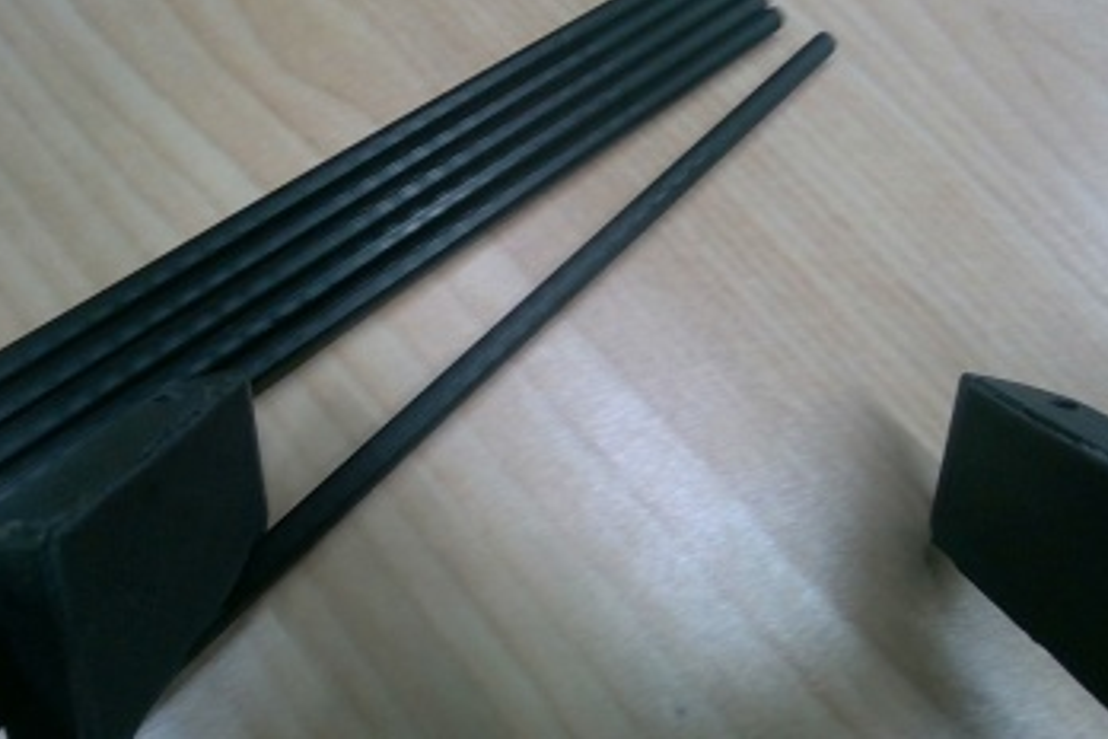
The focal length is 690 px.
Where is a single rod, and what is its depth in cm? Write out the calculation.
Position in the image: (561, 294)
Opposite edges: (239, 585), (832, 44)
Apparent size = √((832 − 239)² + (585 − 44)²) = 803 px
Actual size ≈ 13.3 cm
Depth = focal length × actual size / apparent size = 690 × 13.3 / 803 = 11.4 cm
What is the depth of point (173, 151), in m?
0.117
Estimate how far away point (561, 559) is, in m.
0.094
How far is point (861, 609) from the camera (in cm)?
9.2
